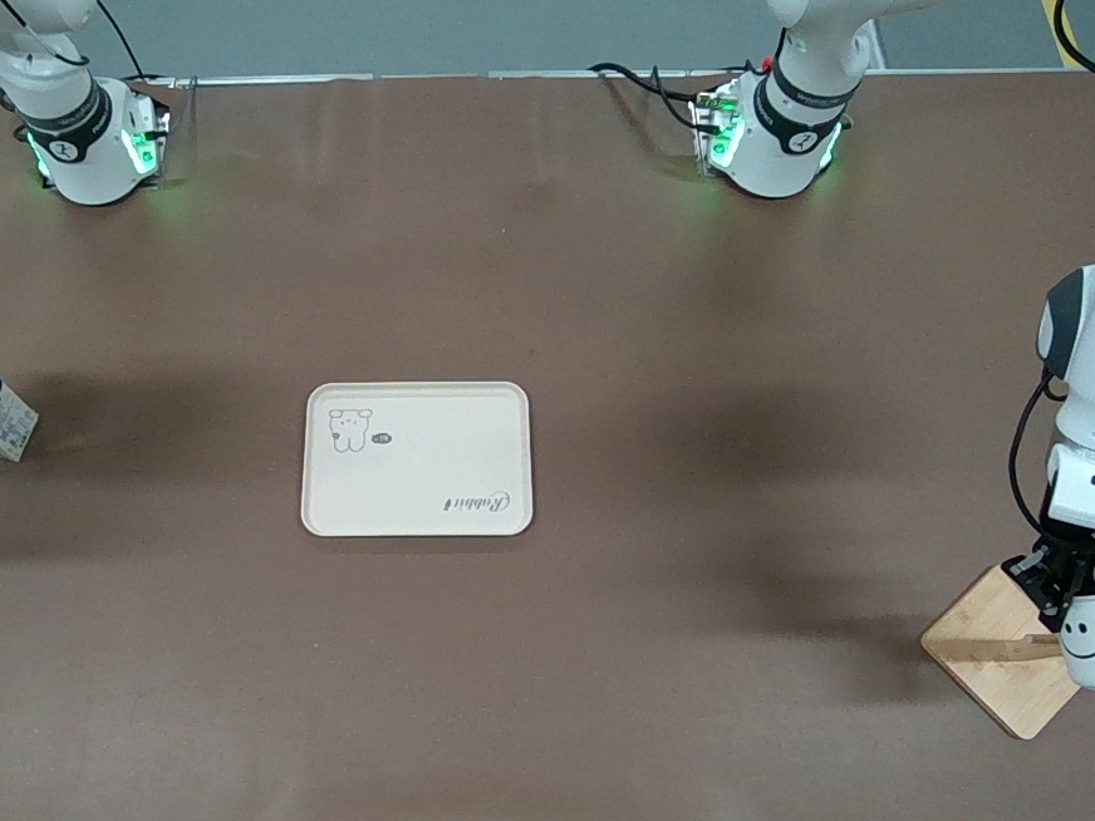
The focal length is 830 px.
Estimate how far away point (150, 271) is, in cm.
124.3
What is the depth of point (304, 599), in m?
1.064
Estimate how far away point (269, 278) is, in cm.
123.6
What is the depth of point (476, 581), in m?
1.066
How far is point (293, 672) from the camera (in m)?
1.035
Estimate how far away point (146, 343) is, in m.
1.202
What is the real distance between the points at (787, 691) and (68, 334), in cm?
108.7
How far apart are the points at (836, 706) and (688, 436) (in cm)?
38.0
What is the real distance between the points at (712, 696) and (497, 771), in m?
0.278
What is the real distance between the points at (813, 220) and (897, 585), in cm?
55.3
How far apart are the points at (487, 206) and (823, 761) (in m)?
0.877
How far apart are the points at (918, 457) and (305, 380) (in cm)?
84.4
